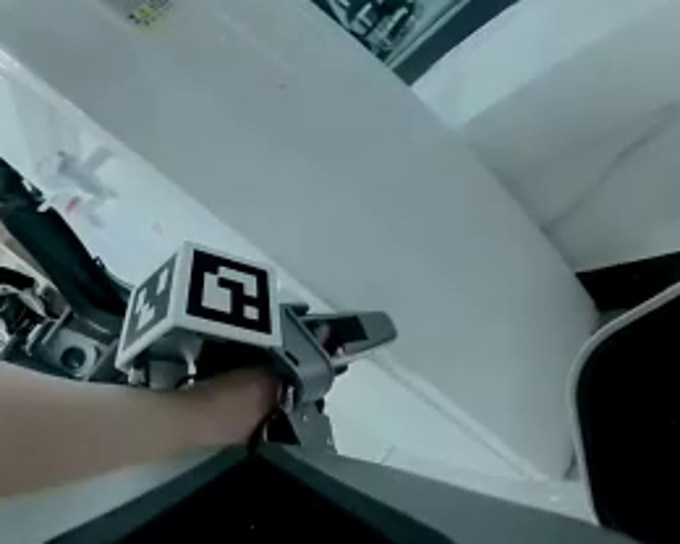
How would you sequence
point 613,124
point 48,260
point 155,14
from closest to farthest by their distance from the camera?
point 155,14, point 613,124, point 48,260

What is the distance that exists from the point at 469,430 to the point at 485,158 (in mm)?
315

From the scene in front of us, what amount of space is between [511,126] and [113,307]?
1.174m

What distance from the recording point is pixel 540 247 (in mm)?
512

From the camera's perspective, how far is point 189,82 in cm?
28.2

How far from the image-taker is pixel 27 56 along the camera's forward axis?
213mm

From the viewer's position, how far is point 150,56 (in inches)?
10.52

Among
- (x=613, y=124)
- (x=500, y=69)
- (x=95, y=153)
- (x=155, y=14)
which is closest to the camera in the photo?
(x=155, y=14)

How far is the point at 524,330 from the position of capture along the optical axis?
46.0 cm

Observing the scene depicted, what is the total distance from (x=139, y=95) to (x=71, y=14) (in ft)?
0.323

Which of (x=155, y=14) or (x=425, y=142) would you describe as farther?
(x=425, y=142)

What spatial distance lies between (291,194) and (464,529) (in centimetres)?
27.7

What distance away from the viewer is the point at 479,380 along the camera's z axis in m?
0.404

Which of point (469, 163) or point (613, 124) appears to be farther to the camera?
point (469, 163)

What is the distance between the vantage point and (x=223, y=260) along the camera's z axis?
0.779 feet

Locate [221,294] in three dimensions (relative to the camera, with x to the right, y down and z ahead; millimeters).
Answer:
(-67, 13, 219)

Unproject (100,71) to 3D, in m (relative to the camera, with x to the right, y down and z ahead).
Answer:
(-0.176, -0.154, 0.243)

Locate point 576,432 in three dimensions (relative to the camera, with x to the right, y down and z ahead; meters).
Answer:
(0.196, 0.129, 0.302)

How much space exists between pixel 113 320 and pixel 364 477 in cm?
121.7

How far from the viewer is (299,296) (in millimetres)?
326

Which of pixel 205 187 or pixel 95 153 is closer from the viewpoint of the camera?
pixel 205 187

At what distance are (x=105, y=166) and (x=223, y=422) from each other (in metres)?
0.277

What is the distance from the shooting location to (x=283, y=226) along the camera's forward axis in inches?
12.05
